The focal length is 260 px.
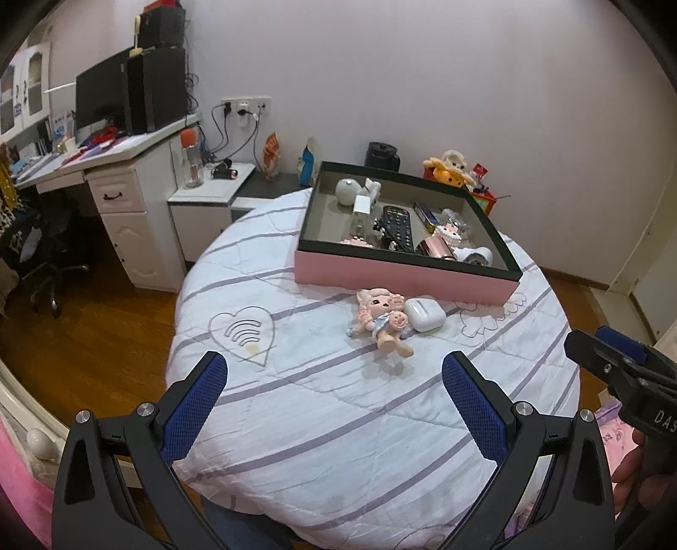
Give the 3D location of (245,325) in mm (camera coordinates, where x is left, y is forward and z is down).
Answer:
(85, 243, 46)

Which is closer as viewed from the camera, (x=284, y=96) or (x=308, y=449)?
(x=308, y=449)

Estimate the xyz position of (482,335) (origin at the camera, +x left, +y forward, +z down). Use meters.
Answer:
(-0.176, 0.266, 0.067)

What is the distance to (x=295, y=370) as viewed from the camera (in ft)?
0.713

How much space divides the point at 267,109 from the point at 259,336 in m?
1.156

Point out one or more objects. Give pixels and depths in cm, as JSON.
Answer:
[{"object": "doll", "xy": [380, 321], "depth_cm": 23.8}, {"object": "white earbud case", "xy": [423, 314], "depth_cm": 26.1}, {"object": "pink box", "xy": [402, 275], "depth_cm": 27.8}, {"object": "round table", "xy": [380, 424], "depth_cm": 19.0}]

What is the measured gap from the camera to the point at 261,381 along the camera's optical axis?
0.206 metres

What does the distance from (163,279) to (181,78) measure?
0.958 meters

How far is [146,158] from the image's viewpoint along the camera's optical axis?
70.1 cm

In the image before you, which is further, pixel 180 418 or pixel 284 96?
pixel 284 96

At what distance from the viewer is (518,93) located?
2.593 ft

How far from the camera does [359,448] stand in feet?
0.569

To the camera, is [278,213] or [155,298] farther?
[155,298]

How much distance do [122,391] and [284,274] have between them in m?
1.038

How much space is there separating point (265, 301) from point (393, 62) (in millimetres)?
1156

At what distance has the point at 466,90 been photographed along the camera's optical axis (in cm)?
85.8

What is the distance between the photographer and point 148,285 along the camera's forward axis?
42.82 inches

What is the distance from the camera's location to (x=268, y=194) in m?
1.046
